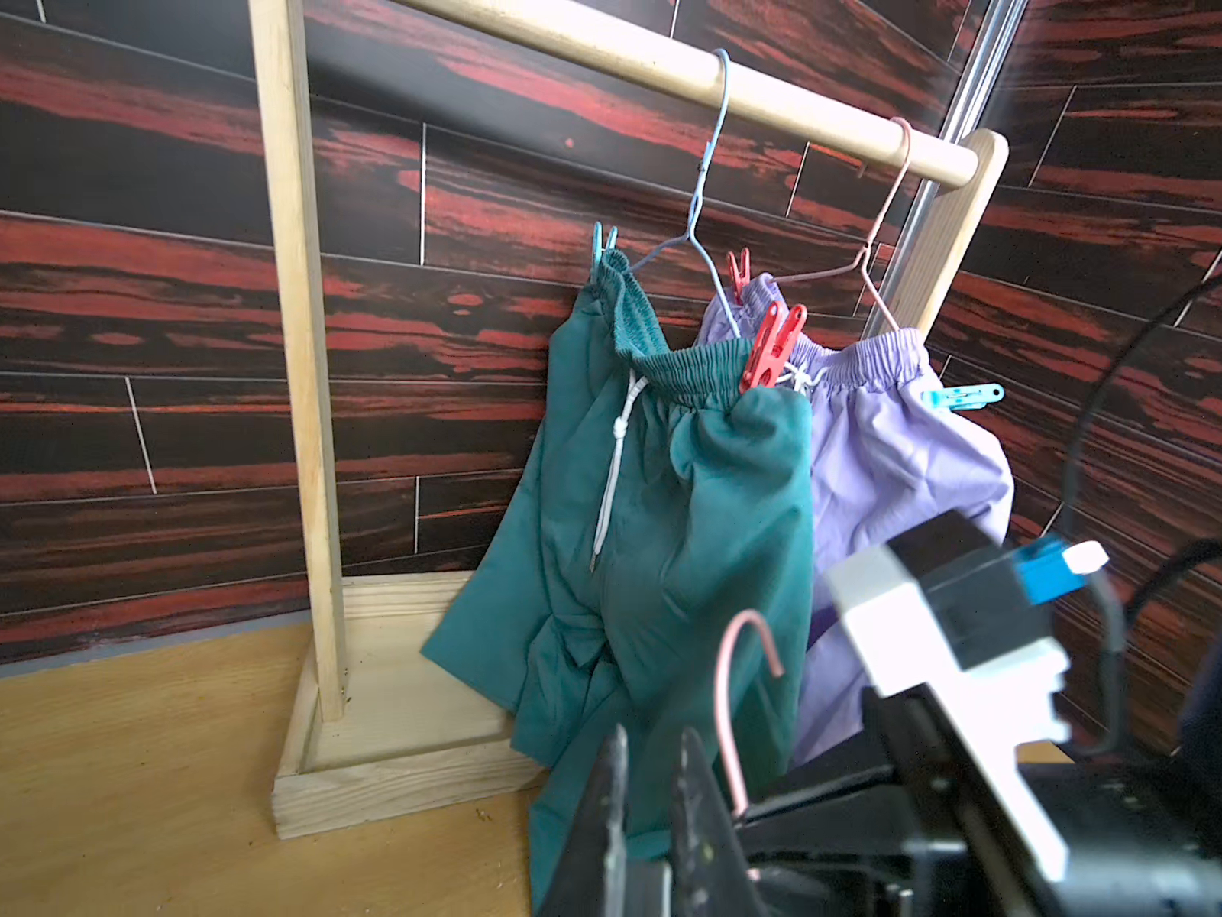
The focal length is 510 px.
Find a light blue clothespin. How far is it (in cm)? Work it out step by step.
Pixel: (969, 396)
Endpoints: (924, 402), (1003, 394)
Size in pixels = sqrt((1003 - 924)^2 + (402 - 394)^2) = 79 px
True size ≈ 5.8 cm
Depth = focal length * true size / size in pixels = 510 * 5.8 / 79 = 37.4 cm
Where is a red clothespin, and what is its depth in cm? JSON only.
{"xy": [781, 326], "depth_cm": 30.4}
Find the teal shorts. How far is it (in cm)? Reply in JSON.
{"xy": [587, 647], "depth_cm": 49.6}
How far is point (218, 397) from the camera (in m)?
0.46
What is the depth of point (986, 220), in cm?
73.7
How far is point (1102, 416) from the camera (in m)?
0.64
